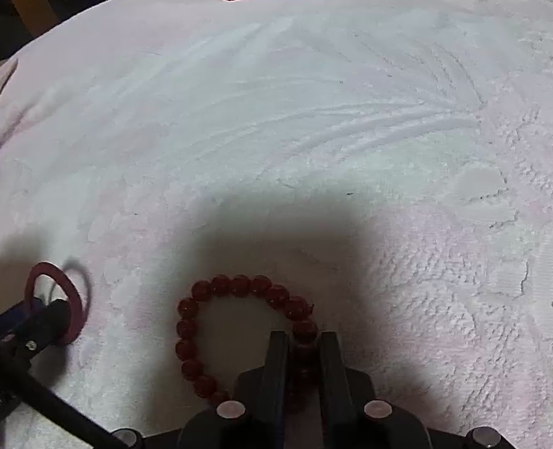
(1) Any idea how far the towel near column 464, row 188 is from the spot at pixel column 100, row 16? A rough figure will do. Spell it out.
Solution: Fifty-seven centimetres.
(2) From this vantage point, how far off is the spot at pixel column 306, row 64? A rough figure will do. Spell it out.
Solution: Twenty-five centimetres.
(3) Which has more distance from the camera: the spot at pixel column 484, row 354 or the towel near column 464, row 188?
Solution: The towel near column 464, row 188.
